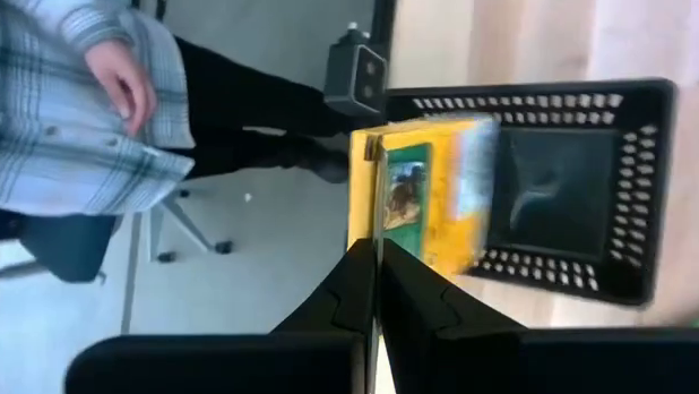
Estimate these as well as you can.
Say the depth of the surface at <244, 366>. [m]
0.035 metres
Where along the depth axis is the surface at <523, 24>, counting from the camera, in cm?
25.8 centimetres
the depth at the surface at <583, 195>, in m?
0.236 metres
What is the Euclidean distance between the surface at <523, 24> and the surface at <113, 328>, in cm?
229.3 centimetres
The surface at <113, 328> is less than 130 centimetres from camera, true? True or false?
false
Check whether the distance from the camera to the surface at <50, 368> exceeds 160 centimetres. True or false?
true
